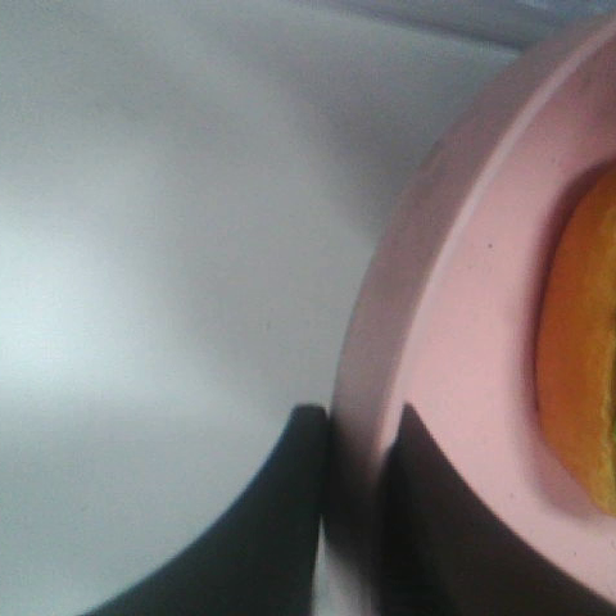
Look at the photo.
Prompt: Please say if the round pink plate located at [453, 322] is on the left or right of the tool.
Response: right

Prompt: How far must I push the gripper forward so the fingertips line up with the round pink plate located at [453, 322] (millimeters)?
Response: 27

Prompt: How much up or down, in end-effector terms, separates the jaws' aim from the round pink plate located at [453, 322] (millimeters)?
Response: up by 14

